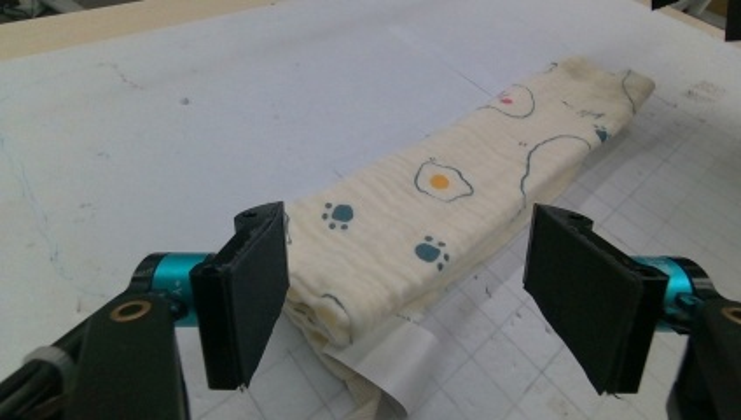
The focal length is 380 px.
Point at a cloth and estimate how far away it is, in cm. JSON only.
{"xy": [420, 230], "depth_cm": 16.7}
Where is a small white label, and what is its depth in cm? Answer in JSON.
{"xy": [397, 368], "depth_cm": 14.0}
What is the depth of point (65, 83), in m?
0.23
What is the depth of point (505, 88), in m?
0.29
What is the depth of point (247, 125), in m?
0.23
